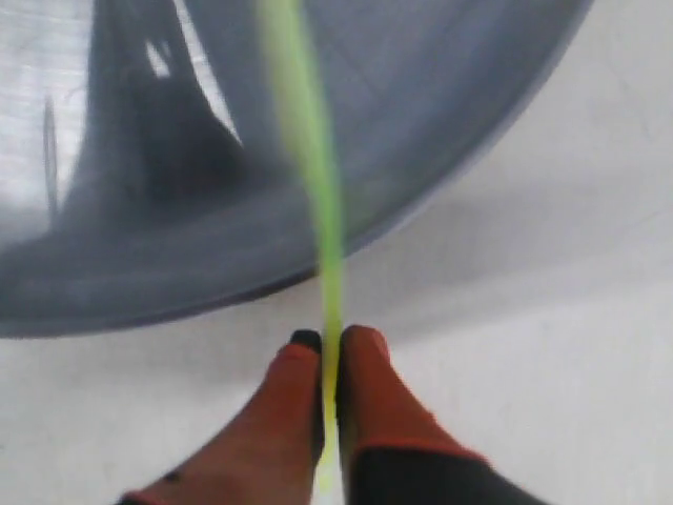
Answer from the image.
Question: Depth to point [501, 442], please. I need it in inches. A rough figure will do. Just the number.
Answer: 7

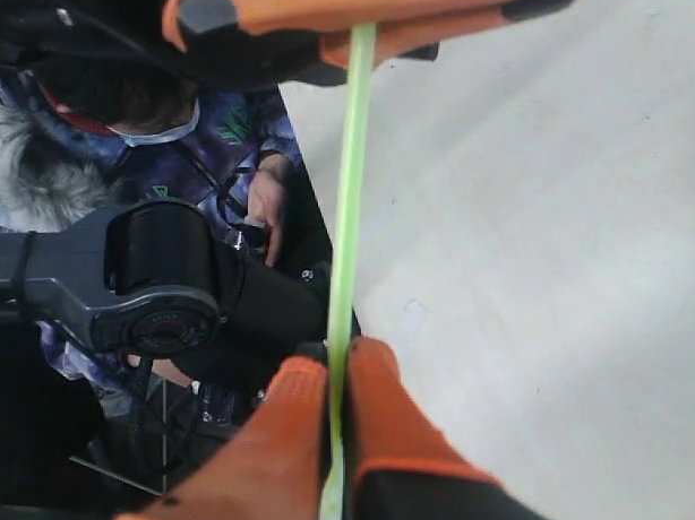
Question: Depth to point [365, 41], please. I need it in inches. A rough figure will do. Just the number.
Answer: 4

